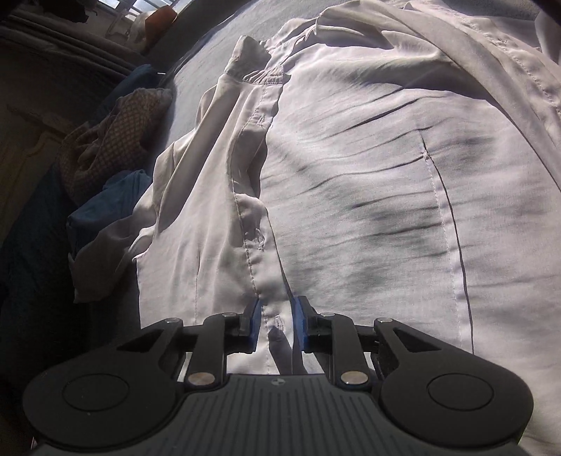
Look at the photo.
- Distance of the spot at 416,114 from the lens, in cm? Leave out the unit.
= 13.4
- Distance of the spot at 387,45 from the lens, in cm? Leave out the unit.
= 16.0
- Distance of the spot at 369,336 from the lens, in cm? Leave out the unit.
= 8.2
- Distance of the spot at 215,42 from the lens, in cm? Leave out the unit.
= 54.7
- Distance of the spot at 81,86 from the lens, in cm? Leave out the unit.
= 101.2
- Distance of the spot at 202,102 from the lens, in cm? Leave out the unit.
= 30.5
